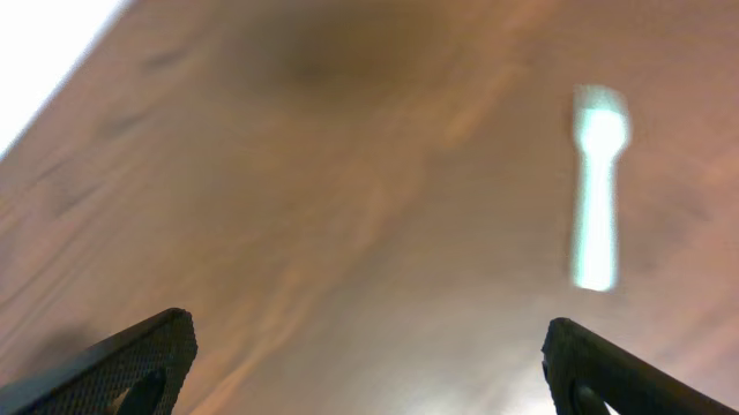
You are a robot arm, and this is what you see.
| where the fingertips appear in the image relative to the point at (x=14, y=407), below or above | above |
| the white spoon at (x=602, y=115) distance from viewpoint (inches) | 11.5 |
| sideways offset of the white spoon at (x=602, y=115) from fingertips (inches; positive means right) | 7.2 |
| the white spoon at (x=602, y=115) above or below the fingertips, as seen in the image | above |
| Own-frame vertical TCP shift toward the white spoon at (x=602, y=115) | up |
